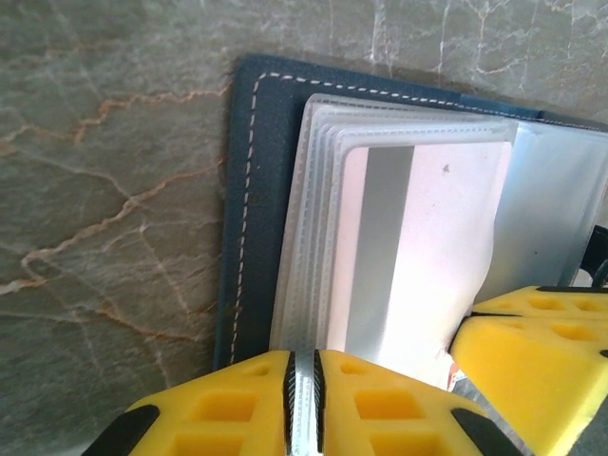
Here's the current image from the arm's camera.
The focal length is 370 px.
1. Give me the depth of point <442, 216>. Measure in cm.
Around 10.2 cm.
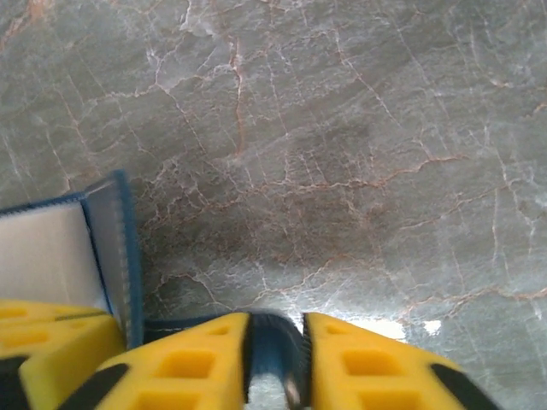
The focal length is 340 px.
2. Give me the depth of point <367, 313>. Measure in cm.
Around 13.0 cm.
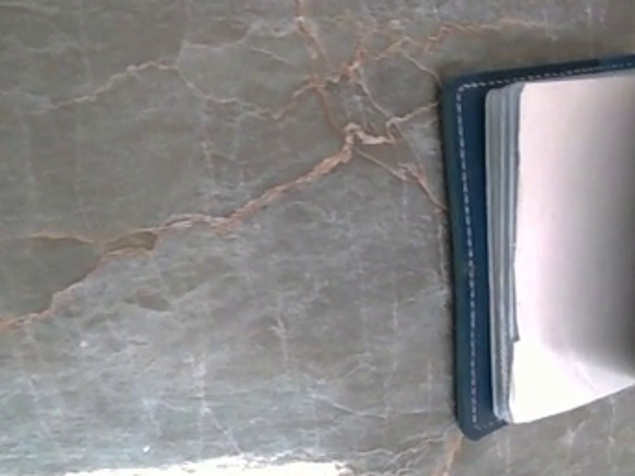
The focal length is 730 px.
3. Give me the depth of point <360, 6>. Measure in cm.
Around 17.5 cm.
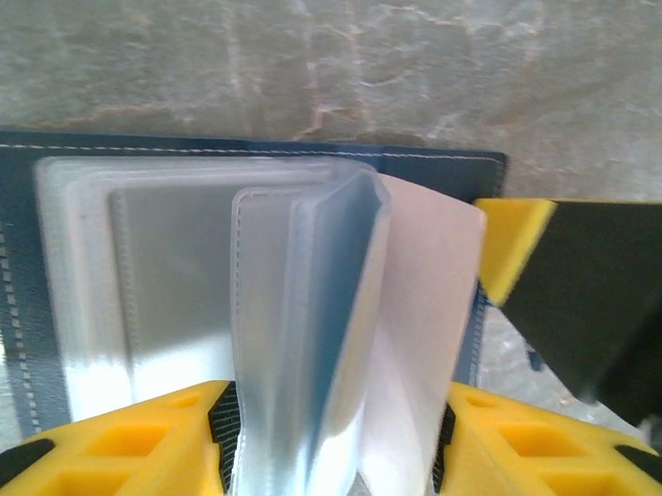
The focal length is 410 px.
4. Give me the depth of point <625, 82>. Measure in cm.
Around 17.2 cm.
